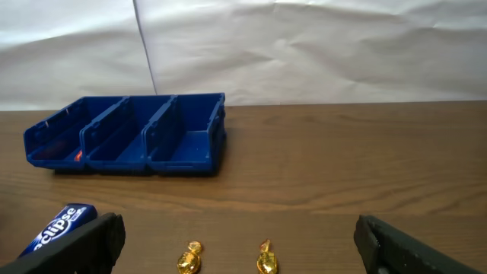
**Question:** What lateral offset do the fingertips have to make up to be aligned with the gold candy at column 188, row 261 (m)?
**Answer:** left by 0.057 metres

**Question:** On the wrist camera, does the arm need to shift up or down to be pointed dead at the gold candy at column 188, row 261?
**Answer:** down

**Question:** gripper has to go right for the blue pack at column 77, row 214? (yes/no)
**Answer:** no

**Question:** Distance the end effector must still advance to draw even with the gold candy at column 188, row 261 (m)?
**Answer:** roughly 0.090 metres

